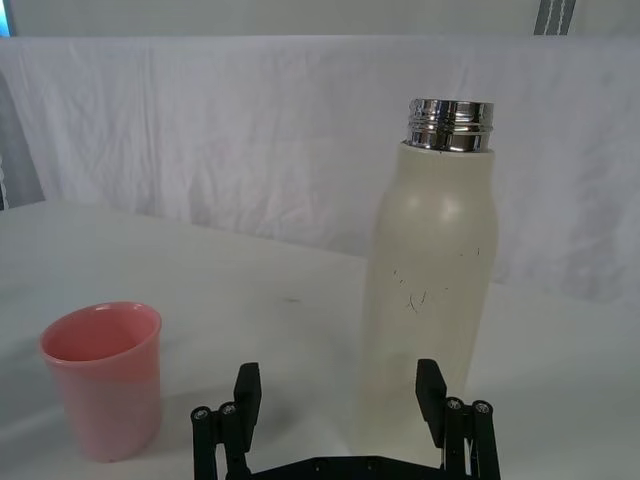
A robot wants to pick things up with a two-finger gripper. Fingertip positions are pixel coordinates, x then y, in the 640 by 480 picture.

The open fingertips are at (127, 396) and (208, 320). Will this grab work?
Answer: No

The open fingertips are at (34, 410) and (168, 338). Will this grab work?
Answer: Yes

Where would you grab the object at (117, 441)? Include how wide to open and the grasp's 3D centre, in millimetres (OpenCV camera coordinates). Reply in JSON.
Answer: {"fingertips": [[22, 389], [181, 347]], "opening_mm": 90, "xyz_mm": [-137, 77, 250]}

